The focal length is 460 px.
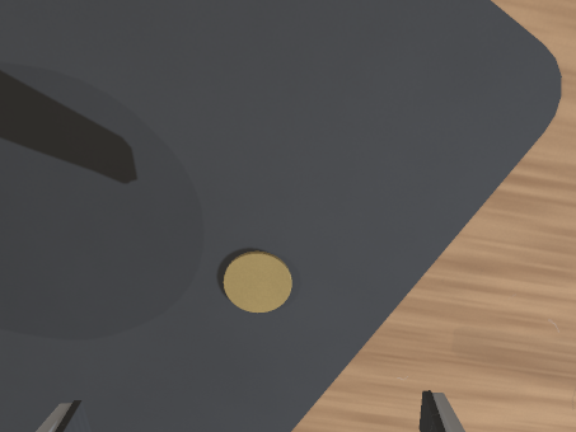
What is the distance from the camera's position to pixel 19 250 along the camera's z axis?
0.156 meters

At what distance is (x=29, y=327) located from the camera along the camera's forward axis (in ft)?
0.548

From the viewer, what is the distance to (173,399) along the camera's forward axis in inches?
7.03

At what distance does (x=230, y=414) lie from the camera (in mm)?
181

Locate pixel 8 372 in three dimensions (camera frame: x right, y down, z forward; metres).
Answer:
(-0.104, 0.059, 0.175)

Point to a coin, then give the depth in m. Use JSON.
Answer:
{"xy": [257, 282], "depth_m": 0.157}

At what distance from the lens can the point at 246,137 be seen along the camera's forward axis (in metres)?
0.141

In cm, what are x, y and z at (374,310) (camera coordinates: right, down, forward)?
(3.1, 3.4, 16.3)

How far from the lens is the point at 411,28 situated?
130mm

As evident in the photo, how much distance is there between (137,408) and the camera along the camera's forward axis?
0.591 ft

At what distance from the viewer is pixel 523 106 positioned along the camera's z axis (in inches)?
5.38
